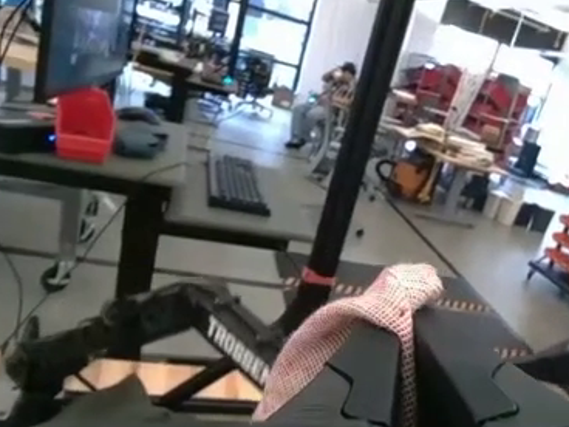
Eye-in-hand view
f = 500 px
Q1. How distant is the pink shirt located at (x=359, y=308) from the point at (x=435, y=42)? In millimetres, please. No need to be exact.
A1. 5505 mm or so.

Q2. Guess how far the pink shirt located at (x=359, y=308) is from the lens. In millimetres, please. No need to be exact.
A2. About 91 mm from the camera.

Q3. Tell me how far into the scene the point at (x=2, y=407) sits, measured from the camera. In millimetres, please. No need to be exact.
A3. Looks like 728 mm.

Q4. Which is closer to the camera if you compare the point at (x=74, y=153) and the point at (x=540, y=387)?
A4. It's the point at (x=540, y=387).

